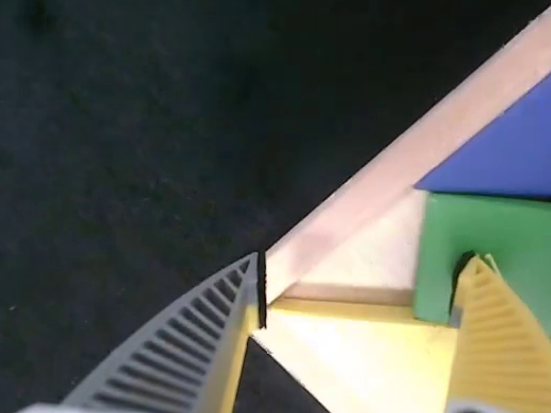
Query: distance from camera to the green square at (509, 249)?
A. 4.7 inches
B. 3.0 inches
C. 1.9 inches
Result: A. 4.7 inches
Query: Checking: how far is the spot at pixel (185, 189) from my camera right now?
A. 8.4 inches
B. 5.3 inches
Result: B. 5.3 inches
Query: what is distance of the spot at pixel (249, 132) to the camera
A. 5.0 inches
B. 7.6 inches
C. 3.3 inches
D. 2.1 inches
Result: A. 5.0 inches
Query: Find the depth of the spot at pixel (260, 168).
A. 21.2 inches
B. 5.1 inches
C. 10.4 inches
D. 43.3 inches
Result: B. 5.1 inches
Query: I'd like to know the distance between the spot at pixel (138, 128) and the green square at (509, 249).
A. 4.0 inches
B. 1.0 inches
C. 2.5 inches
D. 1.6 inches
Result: A. 4.0 inches
